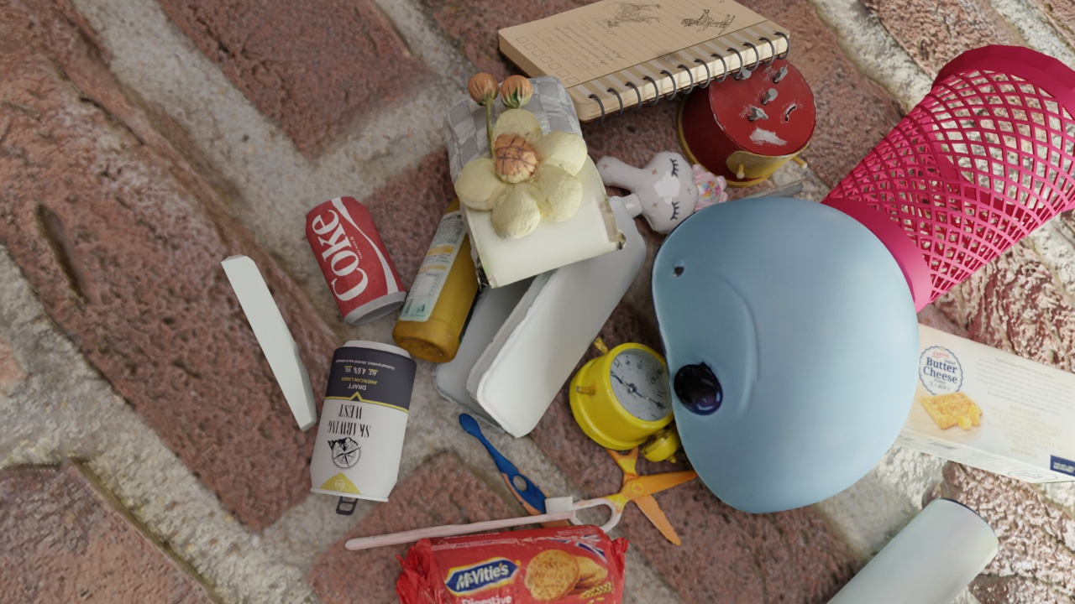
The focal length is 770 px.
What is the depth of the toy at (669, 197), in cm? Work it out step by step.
Edges: (611, 186), (722, 177)
True size: about 10.2 cm
Apparent size = sqrt((722 - 611)^2 + (186 - 177)^2) = 111 px
Distance = focal length * true size / apparent size = 770 * 10.2 / 111 = 70.8 cm
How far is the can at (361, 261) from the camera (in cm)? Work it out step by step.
Edges: (327, 201), (380, 317)
True size: about 10.3 cm
Apparent size = sqrt((380 - 327)^2 + (317 - 201)^2) = 128 px
Distance = focal length * true size / apparent size = 770 * 10.3 / 128 = 62.0 cm
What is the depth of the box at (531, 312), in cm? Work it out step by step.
Edges: (619, 198), (475, 415)
True size: about 22.4 cm
Apparent size = sqrt((619 - 475)^2 + (415 - 198)^2) = 260 px
Distance = focal length * true size / apparent size = 770 * 22.4 / 260 = 66.3 cm
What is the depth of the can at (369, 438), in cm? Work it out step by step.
Edges: (377, 342), (345, 514)
True size: about 13.3 cm
Apparent size = sqrt((377 - 345)^2 + (514 - 342)^2) = 175 px
Distance = focal length * true size / apparent size = 770 * 13.3 / 175 = 58.5 cm
